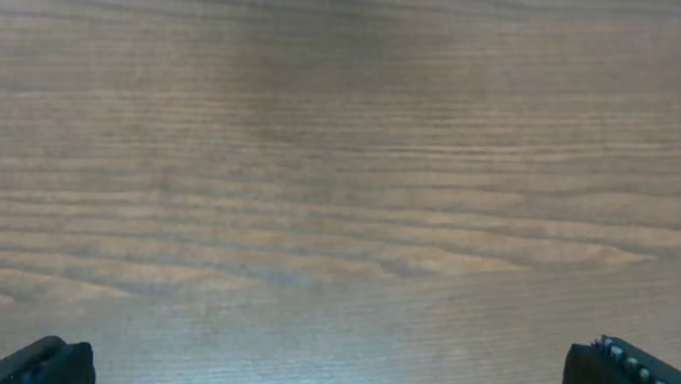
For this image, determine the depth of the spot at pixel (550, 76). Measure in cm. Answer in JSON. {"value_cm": 40.2}
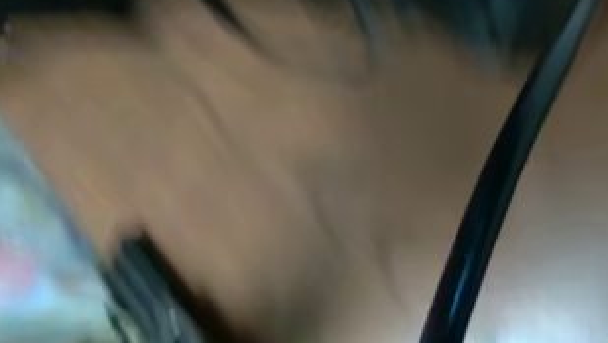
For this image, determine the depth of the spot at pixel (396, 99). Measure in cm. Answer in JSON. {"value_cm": 49.4}
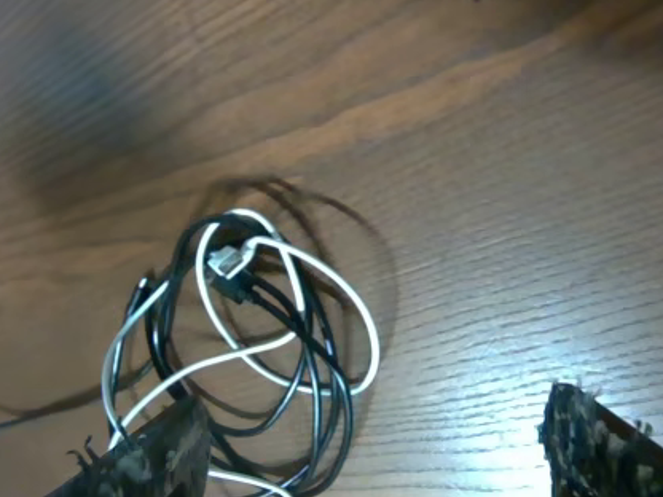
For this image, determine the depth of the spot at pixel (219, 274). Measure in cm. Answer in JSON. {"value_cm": 26.2}
